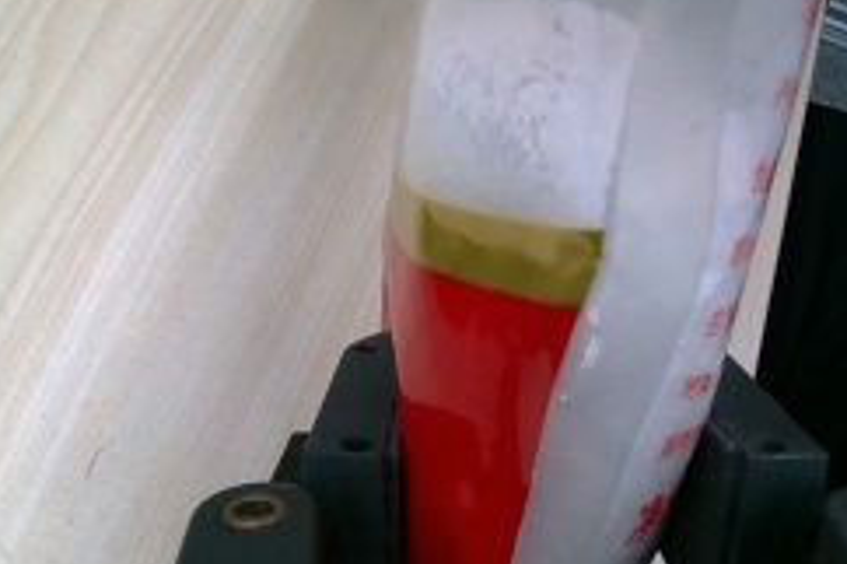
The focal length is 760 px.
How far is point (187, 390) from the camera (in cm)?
22.3
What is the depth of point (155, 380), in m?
0.22
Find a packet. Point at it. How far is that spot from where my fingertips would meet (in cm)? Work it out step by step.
Where the fingertips would meet: at (546, 409), depth ≈ 11.2 cm
Packet: at (607, 85), depth ≈ 6.3 cm
Forward = object depth − fingertip depth = 6.3 − 11.2 = -4.9 cm
Right of the fingertips ≈ 0.1 cm
Down from the fingertips ≈ -2.8 cm
Straight-line distance = √(forward² + right² + down²) = √((-4.9)² + 0.1² + (-2.8)²) = 5.6 cm
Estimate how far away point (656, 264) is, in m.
0.07
